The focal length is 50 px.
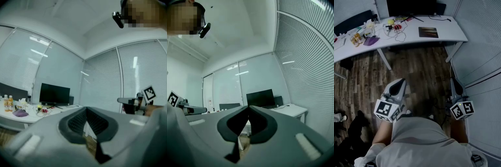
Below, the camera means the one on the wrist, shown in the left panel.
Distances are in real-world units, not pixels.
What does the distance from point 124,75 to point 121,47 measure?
75.1 cm

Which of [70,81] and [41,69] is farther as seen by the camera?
[70,81]

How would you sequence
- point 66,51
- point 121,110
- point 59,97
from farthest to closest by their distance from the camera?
point 66,51 > point 59,97 > point 121,110

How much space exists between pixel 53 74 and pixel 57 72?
130mm

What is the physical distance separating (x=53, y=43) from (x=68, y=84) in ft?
4.398

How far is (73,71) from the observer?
1602 millimetres

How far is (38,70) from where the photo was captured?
0.896 m

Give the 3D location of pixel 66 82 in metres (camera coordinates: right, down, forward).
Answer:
(-0.508, -0.024, 1.414)

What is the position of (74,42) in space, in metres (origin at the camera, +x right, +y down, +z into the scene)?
(-0.348, -1.625, 1.620)

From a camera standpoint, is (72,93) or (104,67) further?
(72,93)

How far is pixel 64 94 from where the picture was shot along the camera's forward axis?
3.833 ft

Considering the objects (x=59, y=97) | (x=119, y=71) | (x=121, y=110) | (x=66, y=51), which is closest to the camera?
(x=121, y=110)

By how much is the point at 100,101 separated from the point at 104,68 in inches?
32.59

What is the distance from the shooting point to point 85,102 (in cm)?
137.1

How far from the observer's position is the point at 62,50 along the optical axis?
1302 mm

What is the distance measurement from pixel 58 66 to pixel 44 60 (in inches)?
15.46

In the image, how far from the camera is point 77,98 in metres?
1.684

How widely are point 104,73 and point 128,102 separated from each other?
3.552 feet

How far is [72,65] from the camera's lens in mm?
1575

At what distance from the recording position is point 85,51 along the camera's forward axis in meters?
2.032

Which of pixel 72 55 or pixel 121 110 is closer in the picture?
pixel 121 110

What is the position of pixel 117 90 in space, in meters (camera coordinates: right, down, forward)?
(0.691, 0.144, 0.878)

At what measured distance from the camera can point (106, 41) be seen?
1.227 meters
